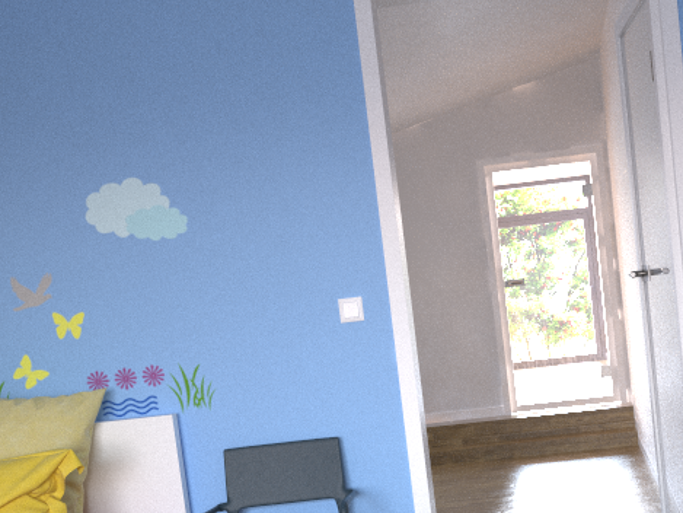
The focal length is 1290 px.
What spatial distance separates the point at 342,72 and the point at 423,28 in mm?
3196

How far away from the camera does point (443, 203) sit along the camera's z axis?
10.8 meters

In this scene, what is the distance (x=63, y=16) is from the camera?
14.8 feet

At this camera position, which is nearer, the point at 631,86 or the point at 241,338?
the point at 241,338

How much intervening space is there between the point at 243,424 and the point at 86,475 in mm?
554

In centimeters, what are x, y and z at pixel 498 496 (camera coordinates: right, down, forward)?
(103, 157, 835)

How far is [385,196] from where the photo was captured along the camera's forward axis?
4329 mm

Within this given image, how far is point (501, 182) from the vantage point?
10.8 metres

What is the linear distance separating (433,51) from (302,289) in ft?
13.5

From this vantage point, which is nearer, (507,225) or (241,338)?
(241,338)

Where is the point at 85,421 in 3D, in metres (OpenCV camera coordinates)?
(-0.83, 0.54, 4.28)

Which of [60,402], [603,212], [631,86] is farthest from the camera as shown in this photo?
[603,212]

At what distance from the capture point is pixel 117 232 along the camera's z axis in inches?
177

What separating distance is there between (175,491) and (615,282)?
6848 mm

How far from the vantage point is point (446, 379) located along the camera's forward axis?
35.5 feet

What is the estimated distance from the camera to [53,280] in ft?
14.8

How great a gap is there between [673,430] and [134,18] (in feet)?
7.75

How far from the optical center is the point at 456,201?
10.8m

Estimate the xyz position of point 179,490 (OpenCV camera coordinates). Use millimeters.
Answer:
(-546, 785, 4357)

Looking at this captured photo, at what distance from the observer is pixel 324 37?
438cm

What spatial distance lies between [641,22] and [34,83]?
2067 millimetres

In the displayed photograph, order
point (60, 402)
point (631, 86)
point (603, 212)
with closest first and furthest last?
point (60, 402), point (631, 86), point (603, 212)

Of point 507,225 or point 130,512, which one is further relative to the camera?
point 507,225
